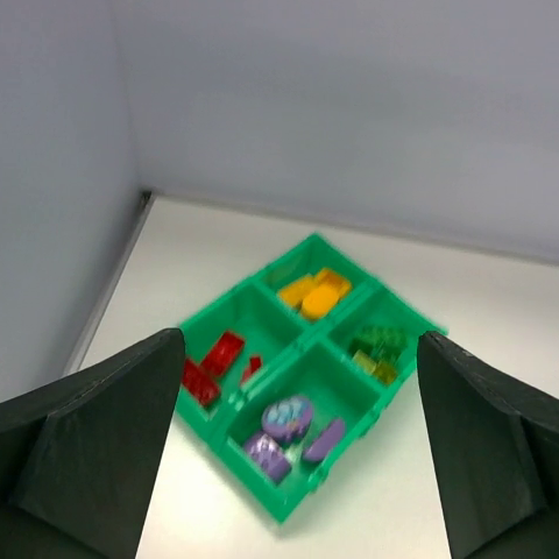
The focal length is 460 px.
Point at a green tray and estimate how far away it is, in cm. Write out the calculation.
Location: (308, 361)
Edges: (218, 298), (367, 431)
Span in the image = √((367 − 218)² + (431 − 298)²) = 200 px
Actual span ≈ 24.0 cm
Distance = focal length × actual span ÷ span in the image = 460 × 24.0 ÷ 200 = 55.2 cm
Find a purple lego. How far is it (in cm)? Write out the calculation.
Location: (261, 447)
Edges: (251, 438), (286, 473)
Span in the image = √((286 − 251)² + (473 − 438)²) = 49 px
Actual span ≈ 5.7 cm
Distance = focal length × actual span ÷ span in the image = 460 × 5.7 ÷ 49 = 53.5 cm
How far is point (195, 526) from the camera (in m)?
0.487
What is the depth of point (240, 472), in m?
0.494
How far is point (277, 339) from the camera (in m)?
0.626
